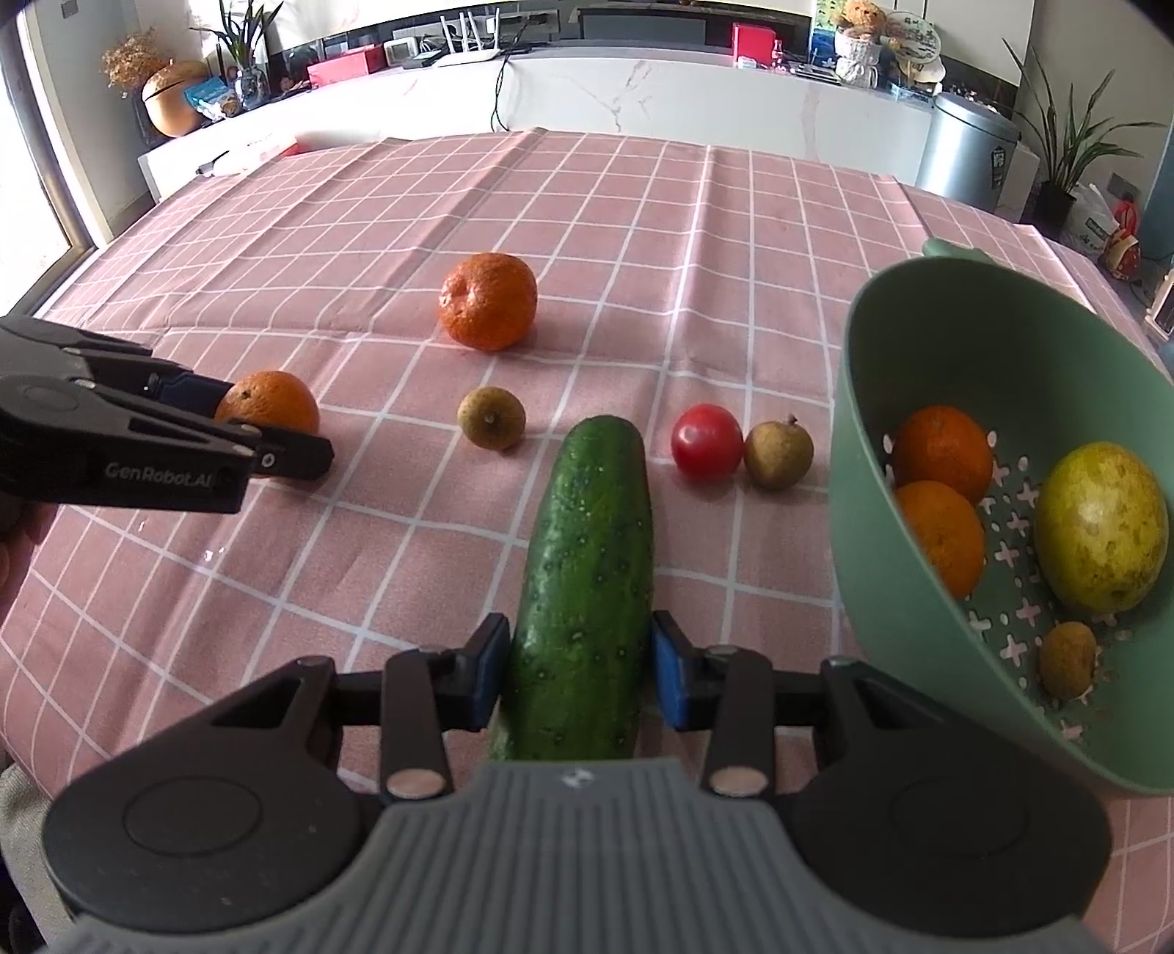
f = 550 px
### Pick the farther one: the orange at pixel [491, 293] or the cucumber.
the orange

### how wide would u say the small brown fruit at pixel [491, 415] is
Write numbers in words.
three centimetres

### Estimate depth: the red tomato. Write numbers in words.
nineteen centimetres

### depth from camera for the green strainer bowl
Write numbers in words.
seventeen centimetres

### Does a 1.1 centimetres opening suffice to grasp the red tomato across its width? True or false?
false

